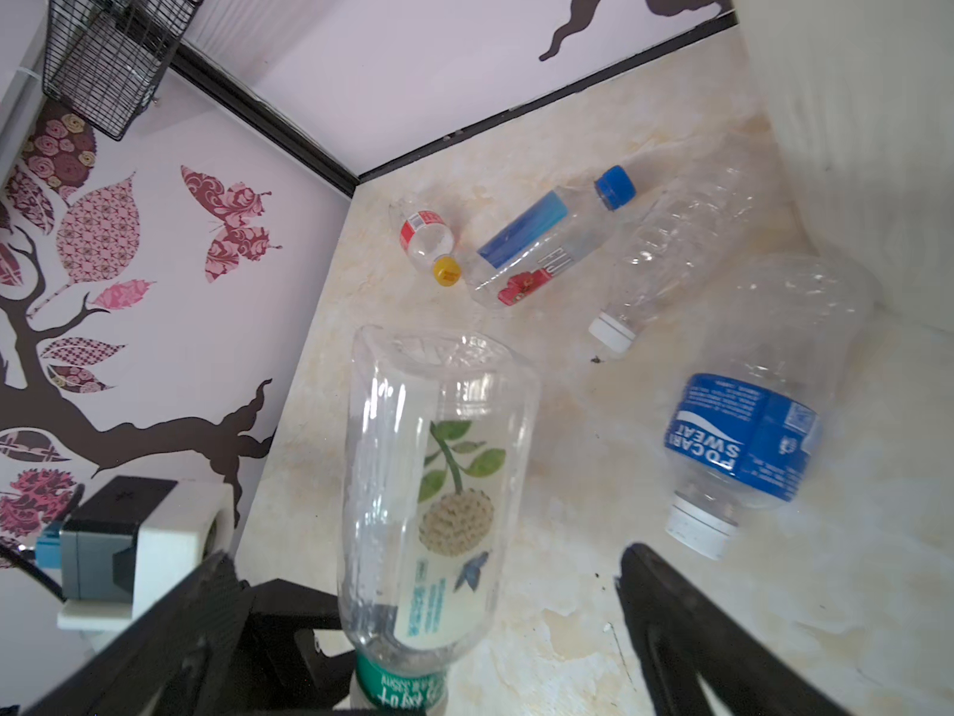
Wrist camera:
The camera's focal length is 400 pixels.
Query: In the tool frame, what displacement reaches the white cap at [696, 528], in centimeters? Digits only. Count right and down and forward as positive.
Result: (14.9, 9.9, 9.7)
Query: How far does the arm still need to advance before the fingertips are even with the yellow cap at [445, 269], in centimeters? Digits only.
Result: 38.3
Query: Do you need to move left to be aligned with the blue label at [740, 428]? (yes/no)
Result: No
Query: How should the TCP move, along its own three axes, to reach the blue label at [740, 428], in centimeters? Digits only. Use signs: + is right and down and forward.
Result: (16.2, 4.3, 10.9)
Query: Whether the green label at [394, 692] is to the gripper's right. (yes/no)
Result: No
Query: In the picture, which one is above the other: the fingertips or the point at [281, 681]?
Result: The fingertips
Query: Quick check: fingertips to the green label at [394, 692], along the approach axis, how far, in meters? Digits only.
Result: 0.017
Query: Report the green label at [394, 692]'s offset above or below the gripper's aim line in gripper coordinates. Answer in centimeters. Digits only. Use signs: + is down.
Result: 8.8
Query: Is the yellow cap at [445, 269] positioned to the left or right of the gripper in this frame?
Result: right
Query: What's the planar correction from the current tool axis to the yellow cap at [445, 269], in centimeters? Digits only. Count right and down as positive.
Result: (1.5, 4.6)
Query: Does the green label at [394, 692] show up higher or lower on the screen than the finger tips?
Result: Lower
